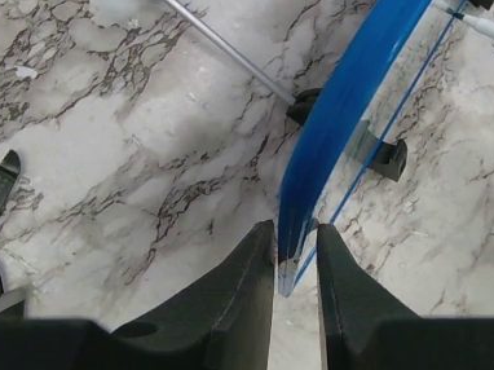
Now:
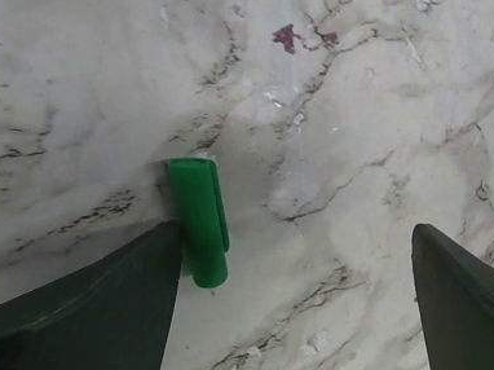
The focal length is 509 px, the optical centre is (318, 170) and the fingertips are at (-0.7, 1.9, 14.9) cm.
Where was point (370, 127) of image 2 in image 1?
[421, 290]
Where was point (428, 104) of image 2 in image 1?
[449, 250]
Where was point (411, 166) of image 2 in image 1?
[462, 288]
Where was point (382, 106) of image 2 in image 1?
[420, 274]
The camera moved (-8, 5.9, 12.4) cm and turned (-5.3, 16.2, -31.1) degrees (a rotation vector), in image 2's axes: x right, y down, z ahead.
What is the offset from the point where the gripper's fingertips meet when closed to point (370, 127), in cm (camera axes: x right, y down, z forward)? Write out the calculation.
In image 1: (421, 290)
Lens distortion: small
Corrected for the turn = (421, 290) rotated by (5.3, -16.2, 31.1) degrees = (219, 240)
Disparity in x = 219 - 370 = -151 px
Pixels from centre = 219 - 318 = -99 px
Depth = (focal length × move right - pixels from centre × move ahead) / disparity = (509 × (-8) - (-99) × 12.4) / (-151) = (-4072 - (-1227.6)) / (-151) = -2844.4 / (-151) = 18.8 cm
Right of the camera = (x - centre x) × depth / focal length = (370 - 318) × 18.8 / 509 = 1.9 cm
Down from the camera = (y - centre y) × depth / focal length = (127 - 170) × 18.8 / 509 = -1.6 cm
Offset = (right, down, depth) - fingertips = (1.9, -1.6, 18.8) - (-0.7, 1.9, 14.9) = (2.6, -3.5, 3.9) cm
Between the fingers? no
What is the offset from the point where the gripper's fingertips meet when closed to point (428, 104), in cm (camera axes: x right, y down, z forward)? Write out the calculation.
In image 1: (449, 250)
Lens distortion: small
Corrected for the turn = (449, 250) rotated by (5.3, -16.2, 31.1) degrees = (263, 220)
Disparity in x = 263 - 428 = -165 px
Pixels from centre = 263 - 318 = -55 px
Depth = (focal length × move right - pixels from centre × move ahead) / disparity = (509 × (-8) - (-55) × 12.4) / (-165) = (-4072 - (-682)) / (-165) = -3390 / (-165) = 20.5 cm
Right of the camera = (x - centre x) × depth / focal length = (428 - 318) × 20.5 / 509 = 4.4 cm
Down from the camera = (y - centre y) × depth / focal length = (104 - 170) × 20.5 / 509 = -2.7 cm
Offset = (right, down, depth) - fingertips = (4.4, -2.7, 20.5) - (-0.7, 1.9, 14.9) = (5.1, -4.6, 5.6) cm
Between the fingers? no
